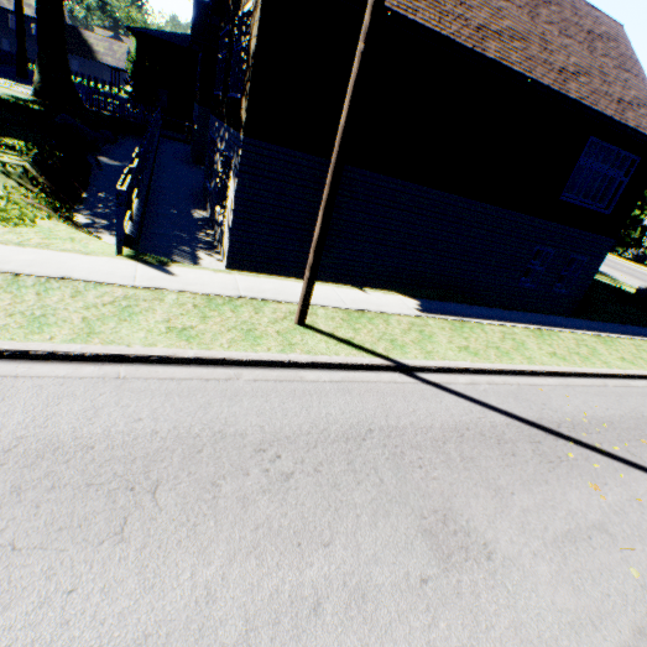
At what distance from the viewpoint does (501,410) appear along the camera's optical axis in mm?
6239

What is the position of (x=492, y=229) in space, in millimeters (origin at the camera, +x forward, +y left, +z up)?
(13860, -5990, 3266)

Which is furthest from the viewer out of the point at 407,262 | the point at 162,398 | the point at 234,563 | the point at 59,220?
the point at 407,262

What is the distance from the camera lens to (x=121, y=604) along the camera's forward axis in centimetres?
264

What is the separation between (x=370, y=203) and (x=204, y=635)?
11.3m

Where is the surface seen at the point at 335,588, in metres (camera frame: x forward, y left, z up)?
(3.03, -0.10, -2.12)

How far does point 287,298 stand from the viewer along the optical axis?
7.96 meters

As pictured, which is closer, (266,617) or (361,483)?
(266,617)

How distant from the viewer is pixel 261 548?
3.21 meters

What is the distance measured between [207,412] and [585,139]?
49.9ft

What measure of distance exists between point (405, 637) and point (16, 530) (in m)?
2.99

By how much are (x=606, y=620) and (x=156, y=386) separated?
515cm

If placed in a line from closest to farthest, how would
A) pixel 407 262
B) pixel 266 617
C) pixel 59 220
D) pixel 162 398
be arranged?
pixel 266 617
pixel 162 398
pixel 59 220
pixel 407 262

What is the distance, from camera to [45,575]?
270 cm

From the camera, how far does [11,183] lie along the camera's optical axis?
37.4ft

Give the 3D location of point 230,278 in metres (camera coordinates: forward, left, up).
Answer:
(8.15, 1.84, 0.87)

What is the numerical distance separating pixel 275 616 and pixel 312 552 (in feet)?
1.97

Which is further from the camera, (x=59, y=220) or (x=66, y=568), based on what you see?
(x=59, y=220)

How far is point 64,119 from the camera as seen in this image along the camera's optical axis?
22.0 meters

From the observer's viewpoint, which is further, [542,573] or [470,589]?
[542,573]

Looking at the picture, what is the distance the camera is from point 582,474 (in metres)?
5.16

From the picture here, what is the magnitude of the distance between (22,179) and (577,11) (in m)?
20.1

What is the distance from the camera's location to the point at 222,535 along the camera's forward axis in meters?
3.24
